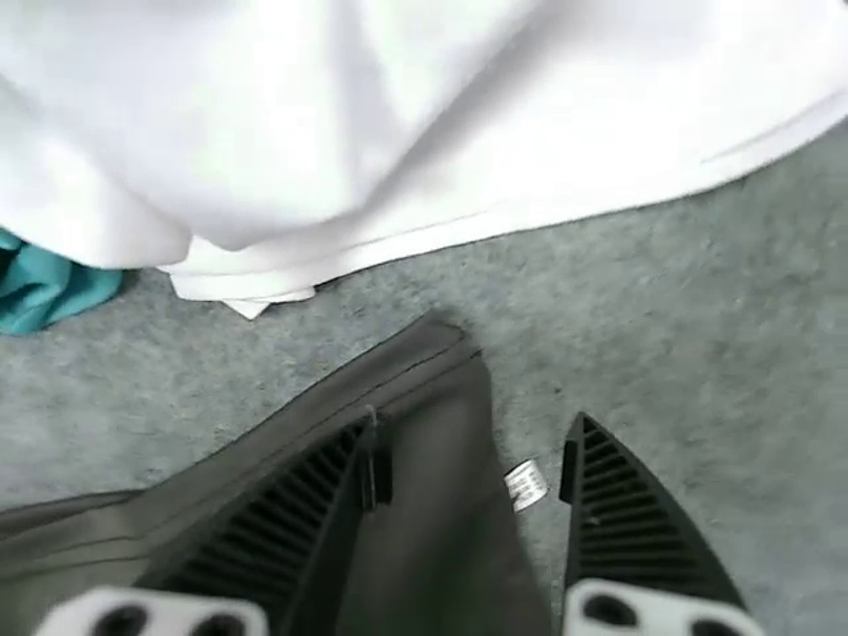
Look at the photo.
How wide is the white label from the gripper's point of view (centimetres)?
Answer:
1.3 centimetres.
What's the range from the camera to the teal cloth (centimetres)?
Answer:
16.6 centimetres.
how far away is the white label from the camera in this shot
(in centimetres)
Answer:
21.4 centimetres.
